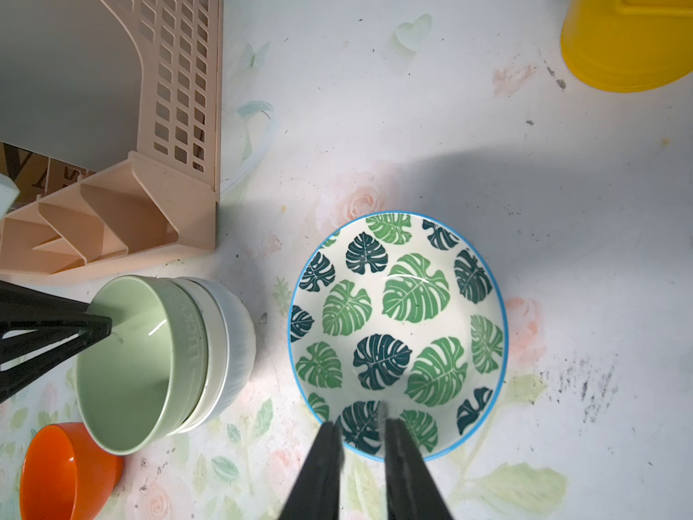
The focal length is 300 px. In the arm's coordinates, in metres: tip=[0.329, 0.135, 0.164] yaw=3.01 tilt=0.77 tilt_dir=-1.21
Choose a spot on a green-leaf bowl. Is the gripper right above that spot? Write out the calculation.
Green-leaf bowl: at (399, 326)
Spot straight below the gripper: (427, 377)
Offset right in the picture ≈ -0.019 m
Offset up in the picture ≈ 0.030 m
Picture right, in the arm's axes = (cos(yaw), sin(yaw)) = (cos(3.01), sin(3.01)) = (-0.991, 0.131)
Picture up, in the arm's axes = (-sin(yaw), cos(yaw)) = (-0.131, -0.991)
Move = offset right × picture right + offset up × picture up = -0.019 × (-0.991, 0.131) + 0.030 × (-0.131, -0.991) = (0.015, -0.032) m
Target = tip + move = (0.329, 0.135) + (0.015, -0.032) = (0.344, 0.103) m
Distance to move = √(0.015² + (-0.032)²) = 0.035 m
Lined up (within 0.02 m)? 0.035 ≥ 0.02, so no
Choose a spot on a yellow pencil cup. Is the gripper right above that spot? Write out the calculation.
Yellow pencil cup: at (637, 35)
Spot straight below the gripper: (427, 377)
Offset right in the picture ≈ 0.127 m
Offset up in the picture ≈ 0.183 m
Picture right, in the arm's axes = (cos(yaw), sin(yaw)) = (cos(3.01), sin(3.01)) = (-0.991, 0.131)
Picture up, in the arm's axes = (-sin(yaw), cos(yaw)) = (-0.131, -0.991)
Move = offset right × picture right + offset up × picture up = 0.127 × (-0.991, 0.131) + 0.183 × (-0.131, -0.991) = (-0.150, -0.165) m
Target = tip + move = (0.329, 0.135) + (-0.150, -0.165) = (0.179, -0.030) m
Distance to move = √((-0.150)² + (-0.165)²) = 0.223 m
Lined up (within 0.02 m)? 0.223 ≥ 0.02, so no
